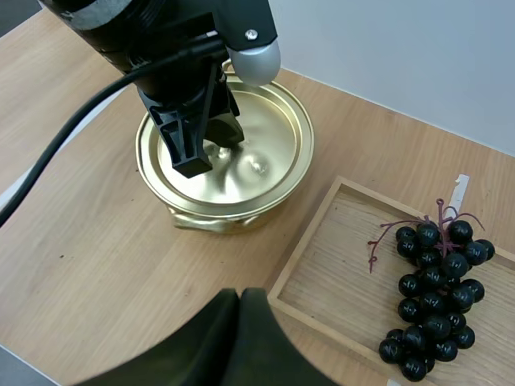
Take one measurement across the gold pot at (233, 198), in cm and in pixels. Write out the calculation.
Actual span: about 16.8 cm
Opposite edges: (156, 194), (307, 115)
Span in the image = sqrt((307 - 156)^2 + (194 - 115)^2) = 170 px
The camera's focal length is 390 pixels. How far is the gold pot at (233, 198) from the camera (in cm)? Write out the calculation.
Depth = focal length * actual span / span in the image = 390 * 16.8 / 170 = 38.5 cm
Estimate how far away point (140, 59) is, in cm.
22.7
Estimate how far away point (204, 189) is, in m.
0.35
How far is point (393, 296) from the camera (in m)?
0.37
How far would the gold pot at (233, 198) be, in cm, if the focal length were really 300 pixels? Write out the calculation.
Depth = focal length * actual span / span in the image = 300 * 16.8 / 170 = 29.6 cm
